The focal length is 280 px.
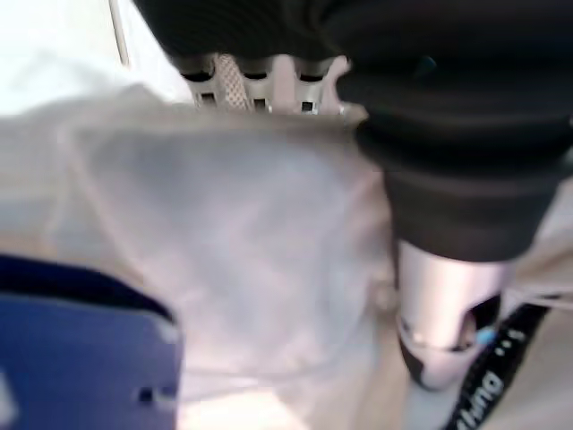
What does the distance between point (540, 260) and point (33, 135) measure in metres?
0.19

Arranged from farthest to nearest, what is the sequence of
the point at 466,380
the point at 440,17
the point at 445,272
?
the point at 466,380 > the point at 445,272 > the point at 440,17

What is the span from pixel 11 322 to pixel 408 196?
0.12 metres

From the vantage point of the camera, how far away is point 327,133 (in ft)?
0.31

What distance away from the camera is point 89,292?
3.76 inches

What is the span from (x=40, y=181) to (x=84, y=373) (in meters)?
0.07

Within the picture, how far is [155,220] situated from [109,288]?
28 millimetres

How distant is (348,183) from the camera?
0.10 metres

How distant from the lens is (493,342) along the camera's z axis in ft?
0.38

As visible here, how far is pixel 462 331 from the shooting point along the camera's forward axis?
0.09 m

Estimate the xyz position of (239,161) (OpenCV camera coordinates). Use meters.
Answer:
(-0.018, -0.023, 0.094)

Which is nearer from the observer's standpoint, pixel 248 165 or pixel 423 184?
pixel 423 184

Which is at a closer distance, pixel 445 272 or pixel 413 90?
pixel 413 90

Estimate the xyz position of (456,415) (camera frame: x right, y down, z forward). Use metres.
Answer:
(0.067, 0.076, 0.115)

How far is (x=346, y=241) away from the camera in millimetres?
98

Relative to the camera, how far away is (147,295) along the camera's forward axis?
3.81 inches

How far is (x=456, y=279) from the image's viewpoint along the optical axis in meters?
0.08

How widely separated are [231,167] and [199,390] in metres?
0.08

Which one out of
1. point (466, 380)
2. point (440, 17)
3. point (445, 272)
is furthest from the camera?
point (466, 380)

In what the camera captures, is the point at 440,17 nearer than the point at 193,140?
Yes

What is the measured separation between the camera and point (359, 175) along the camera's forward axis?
0.10m

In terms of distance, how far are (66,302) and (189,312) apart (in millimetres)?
40

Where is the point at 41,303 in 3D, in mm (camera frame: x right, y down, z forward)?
(-82, 23, 91)
